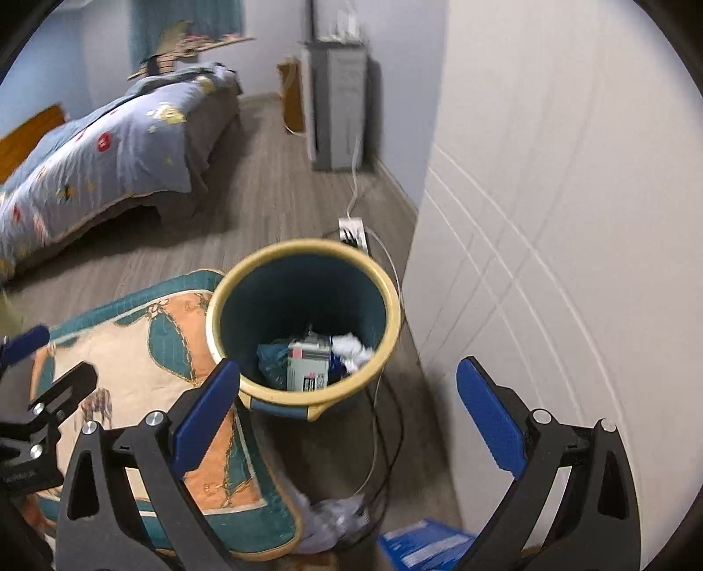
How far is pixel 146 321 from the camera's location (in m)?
0.34

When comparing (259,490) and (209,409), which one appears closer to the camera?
(209,409)

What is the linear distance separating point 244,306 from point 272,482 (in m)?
0.27

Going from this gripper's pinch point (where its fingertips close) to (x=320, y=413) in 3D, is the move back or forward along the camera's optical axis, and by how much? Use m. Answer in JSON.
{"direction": "forward", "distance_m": 0.136}

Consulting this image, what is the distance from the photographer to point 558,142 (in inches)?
5.86

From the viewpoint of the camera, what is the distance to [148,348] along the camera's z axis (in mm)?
320

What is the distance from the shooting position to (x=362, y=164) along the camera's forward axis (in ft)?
3.85

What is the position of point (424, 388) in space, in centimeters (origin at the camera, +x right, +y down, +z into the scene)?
(16.3, 21.6, 53.1)

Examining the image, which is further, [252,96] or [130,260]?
[252,96]

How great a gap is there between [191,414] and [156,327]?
36.7cm

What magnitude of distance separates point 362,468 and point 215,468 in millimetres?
301

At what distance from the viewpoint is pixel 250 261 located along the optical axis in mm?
398

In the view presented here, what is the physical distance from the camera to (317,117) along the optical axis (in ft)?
3.10

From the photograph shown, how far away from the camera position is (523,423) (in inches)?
2.41

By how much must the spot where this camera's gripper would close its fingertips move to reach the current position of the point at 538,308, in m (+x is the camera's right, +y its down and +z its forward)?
(0.182, -0.016, 0.084)

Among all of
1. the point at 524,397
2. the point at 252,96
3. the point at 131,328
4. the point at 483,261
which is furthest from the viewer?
the point at 252,96

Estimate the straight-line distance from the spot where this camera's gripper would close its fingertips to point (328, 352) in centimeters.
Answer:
33.0

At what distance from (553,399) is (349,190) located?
998 mm

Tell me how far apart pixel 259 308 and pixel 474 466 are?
1.477 feet

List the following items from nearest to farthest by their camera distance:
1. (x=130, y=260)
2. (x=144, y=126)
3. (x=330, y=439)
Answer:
(x=330, y=439), (x=144, y=126), (x=130, y=260)

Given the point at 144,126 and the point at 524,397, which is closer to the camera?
the point at 524,397

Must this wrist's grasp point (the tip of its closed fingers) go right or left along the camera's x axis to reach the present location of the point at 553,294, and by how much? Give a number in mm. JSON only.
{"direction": "right", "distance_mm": 183}

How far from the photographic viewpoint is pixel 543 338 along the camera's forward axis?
0.21 metres

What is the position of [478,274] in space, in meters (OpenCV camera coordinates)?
(0.166, -0.016, 0.316)

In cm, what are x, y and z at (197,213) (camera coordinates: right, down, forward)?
(-61.5, -30.1, 94.9)

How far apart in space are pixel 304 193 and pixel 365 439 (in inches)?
34.95

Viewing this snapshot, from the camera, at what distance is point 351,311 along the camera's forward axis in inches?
19.00
